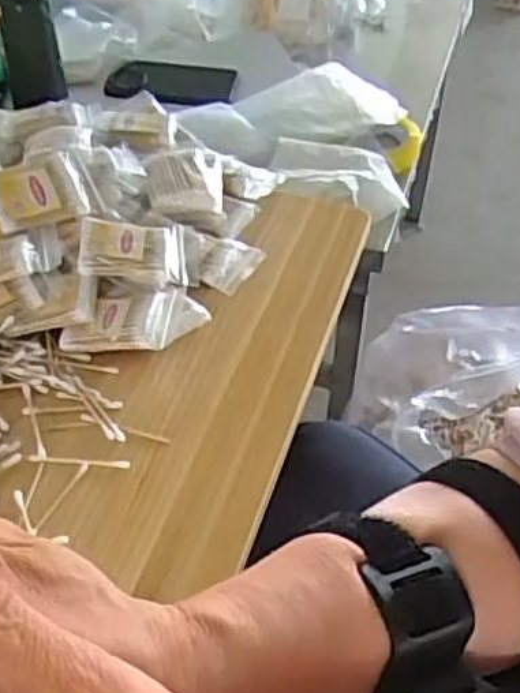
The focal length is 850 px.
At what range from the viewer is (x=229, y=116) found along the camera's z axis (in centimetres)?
101.6

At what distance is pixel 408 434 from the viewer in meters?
0.908

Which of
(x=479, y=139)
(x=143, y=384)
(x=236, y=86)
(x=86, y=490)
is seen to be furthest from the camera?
(x=479, y=139)

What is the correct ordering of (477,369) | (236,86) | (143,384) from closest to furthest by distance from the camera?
(143,384)
(477,369)
(236,86)

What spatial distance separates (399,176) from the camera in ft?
3.175

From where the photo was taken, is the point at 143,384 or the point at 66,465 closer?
the point at 66,465

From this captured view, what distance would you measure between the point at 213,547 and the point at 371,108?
63.8 cm

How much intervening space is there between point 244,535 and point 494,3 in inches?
80.49

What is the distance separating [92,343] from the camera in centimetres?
67.6

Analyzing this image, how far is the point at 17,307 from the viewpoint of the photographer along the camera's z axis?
0.670 metres

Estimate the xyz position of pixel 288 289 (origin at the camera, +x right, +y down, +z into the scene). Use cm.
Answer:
(2.5, -4.9, 75.3)

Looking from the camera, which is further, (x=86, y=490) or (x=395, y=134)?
(x=395, y=134)

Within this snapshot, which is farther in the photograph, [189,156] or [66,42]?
[66,42]

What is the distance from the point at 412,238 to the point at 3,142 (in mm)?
939

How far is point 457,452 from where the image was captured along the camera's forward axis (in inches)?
43.63

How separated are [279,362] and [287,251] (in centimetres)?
13.2

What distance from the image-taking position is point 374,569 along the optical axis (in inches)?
10.93

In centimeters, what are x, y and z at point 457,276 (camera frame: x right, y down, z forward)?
(35.9, -12.5, 155.3)

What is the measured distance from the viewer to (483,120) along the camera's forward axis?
1.897 m

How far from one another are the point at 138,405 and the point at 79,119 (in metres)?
0.311

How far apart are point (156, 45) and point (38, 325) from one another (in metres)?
0.572

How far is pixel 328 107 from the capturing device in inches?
39.85

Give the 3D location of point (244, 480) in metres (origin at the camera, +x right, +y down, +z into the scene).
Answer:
(-0.011, 0.097, 0.605)
